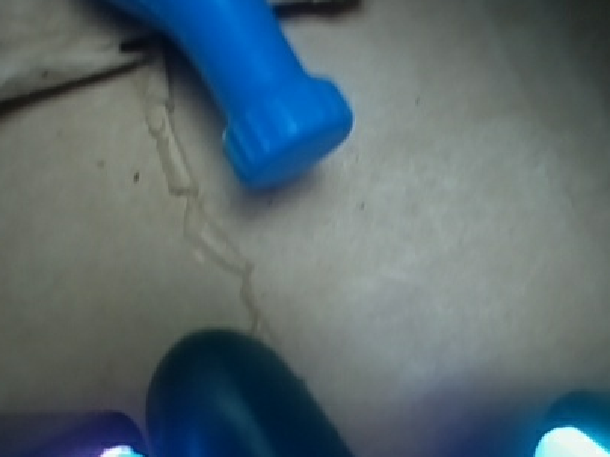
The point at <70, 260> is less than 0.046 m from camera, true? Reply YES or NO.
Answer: NO
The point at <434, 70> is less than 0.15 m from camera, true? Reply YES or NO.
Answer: YES
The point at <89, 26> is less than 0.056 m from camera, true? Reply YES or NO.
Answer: NO
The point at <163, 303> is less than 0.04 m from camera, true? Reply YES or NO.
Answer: NO
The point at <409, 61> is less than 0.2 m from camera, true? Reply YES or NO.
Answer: YES
